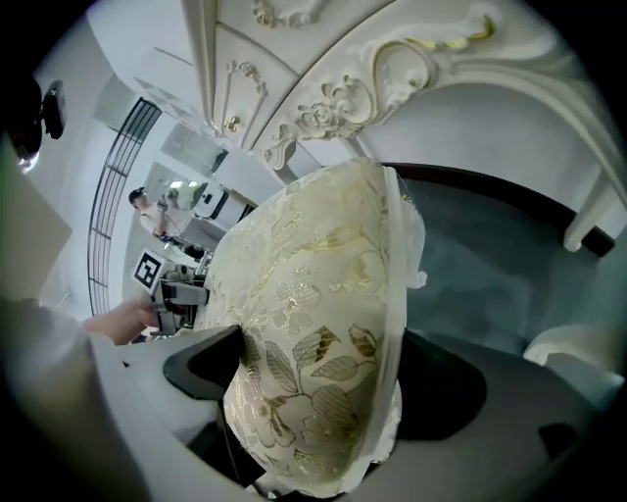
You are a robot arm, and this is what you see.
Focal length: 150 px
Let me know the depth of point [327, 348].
7.2 centimeters
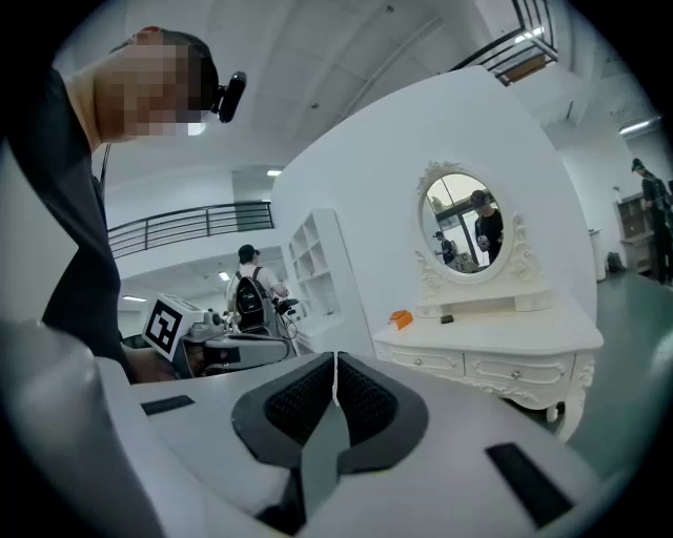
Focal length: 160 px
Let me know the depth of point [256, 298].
121.4 centimeters
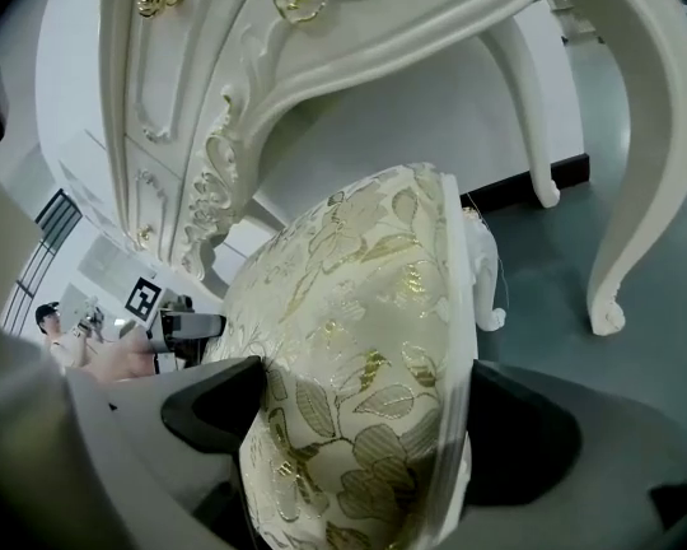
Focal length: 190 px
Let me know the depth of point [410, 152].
43.7 centimeters
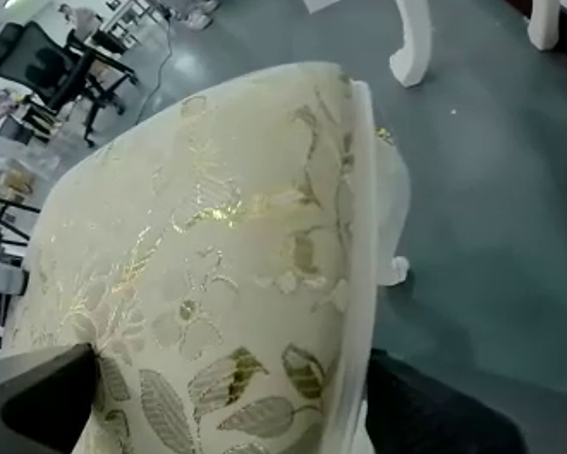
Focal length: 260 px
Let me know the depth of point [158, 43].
180.7 centimeters
